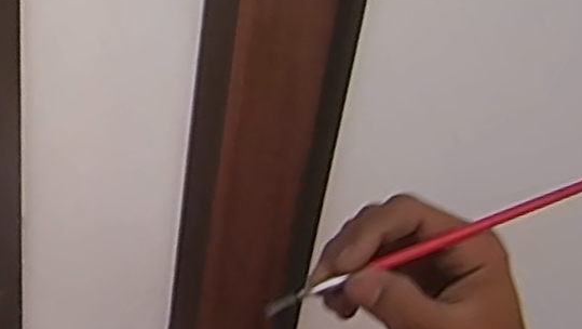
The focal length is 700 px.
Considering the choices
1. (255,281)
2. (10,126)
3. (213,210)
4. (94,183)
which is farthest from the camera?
(255,281)

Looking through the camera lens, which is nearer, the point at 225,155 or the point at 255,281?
the point at 225,155

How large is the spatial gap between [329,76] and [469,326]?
0.18m

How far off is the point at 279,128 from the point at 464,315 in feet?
0.57

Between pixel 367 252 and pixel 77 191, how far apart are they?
0.627ft

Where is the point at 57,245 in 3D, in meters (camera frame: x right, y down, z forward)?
(-0.151, 0.053, 0.447)

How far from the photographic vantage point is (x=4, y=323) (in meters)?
0.47

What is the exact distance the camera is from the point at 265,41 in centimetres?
43.2

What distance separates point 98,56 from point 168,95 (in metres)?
0.05

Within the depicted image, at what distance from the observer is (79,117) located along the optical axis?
16.04 inches

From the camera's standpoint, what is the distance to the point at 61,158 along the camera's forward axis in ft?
1.36

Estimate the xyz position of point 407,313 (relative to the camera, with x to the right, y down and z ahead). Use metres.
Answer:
(0.054, 0.069, 0.347)

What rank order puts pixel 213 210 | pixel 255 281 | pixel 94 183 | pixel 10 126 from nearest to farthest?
pixel 10 126, pixel 94 183, pixel 213 210, pixel 255 281

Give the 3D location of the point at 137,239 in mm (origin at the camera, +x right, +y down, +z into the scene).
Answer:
(-103, 51, 471)

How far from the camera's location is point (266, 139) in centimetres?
46.8

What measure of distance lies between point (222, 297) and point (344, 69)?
194mm

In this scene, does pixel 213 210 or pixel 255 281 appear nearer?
pixel 213 210

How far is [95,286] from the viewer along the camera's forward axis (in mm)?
477

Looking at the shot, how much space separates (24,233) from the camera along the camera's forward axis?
43.2cm

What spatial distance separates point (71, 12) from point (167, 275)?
0.21m

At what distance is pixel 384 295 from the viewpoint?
1.136 ft

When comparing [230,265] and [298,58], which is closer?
[298,58]

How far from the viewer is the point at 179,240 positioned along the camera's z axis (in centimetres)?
48.5
